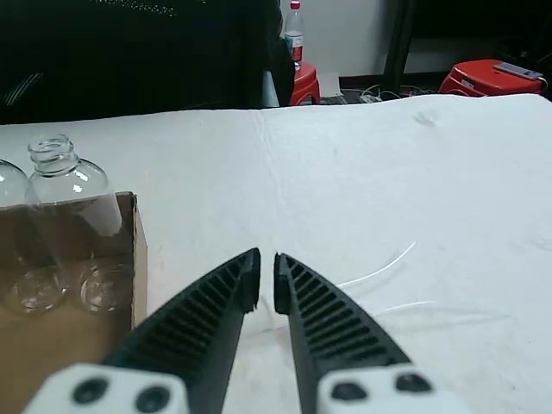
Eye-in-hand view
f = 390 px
Q: How much extra distance from the camera does the spot at pixel (354, 33) have compared with the spot at pixel (298, 159)?
A: 155.5 centimeters
Q: How much extra distance from the camera does the spot at pixel (247, 289) have compared with the spot at pixel (140, 388)?
A: 5.1 centimeters
Q: How much extra distance from the camera does the spot at pixel (323, 108) have compared with the spot at pixel (83, 380)?
A: 40.9 centimeters
Q: How far away does the spot at pixel (41, 373) sit from the point where this was shot?
A: 21.5 centimeters
Q: How far are the spot at pixel (323, 108) and the spot at pixel (247, 289) from each other?
A: 39.3 centimeters
Q: Between the spot at pixel (354, 33) and the spot at pixel (41, 373), how far is it?
A: 203.8 centimeters
